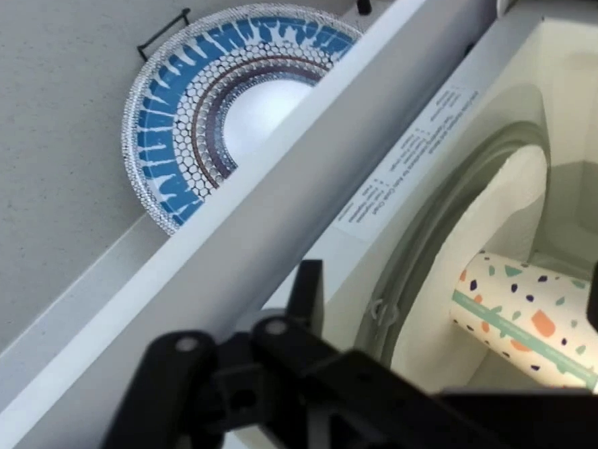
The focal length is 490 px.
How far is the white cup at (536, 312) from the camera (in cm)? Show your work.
Physical size ≈ 7.1 cm
Edges: (519, 369), (549, 270)
Apparent size = √((549 − 519)² + (369 − 270)²) = 103 px
Depth = focal length × physical size / apparent size = 490 × 7.1 / 103 = 33.8 cm
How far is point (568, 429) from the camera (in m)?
0.09
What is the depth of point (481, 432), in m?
0.07
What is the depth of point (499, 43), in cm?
32.9
